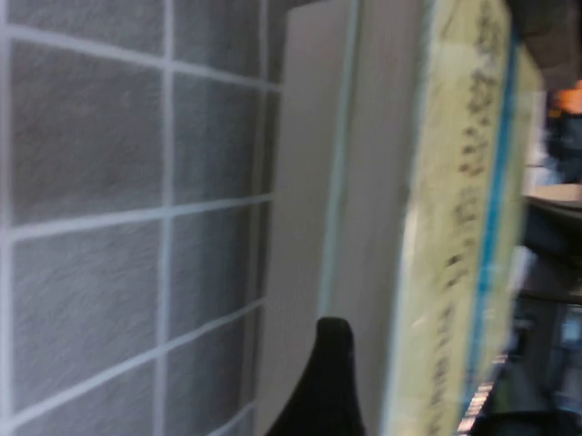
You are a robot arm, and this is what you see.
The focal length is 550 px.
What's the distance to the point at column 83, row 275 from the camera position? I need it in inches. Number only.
5.8

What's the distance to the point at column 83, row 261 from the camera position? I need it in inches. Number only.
5.8

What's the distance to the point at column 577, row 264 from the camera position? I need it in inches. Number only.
14.9

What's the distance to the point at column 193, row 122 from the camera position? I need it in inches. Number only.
7.1

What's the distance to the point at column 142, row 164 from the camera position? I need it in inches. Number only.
6.4

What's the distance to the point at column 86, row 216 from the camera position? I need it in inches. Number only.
5.8

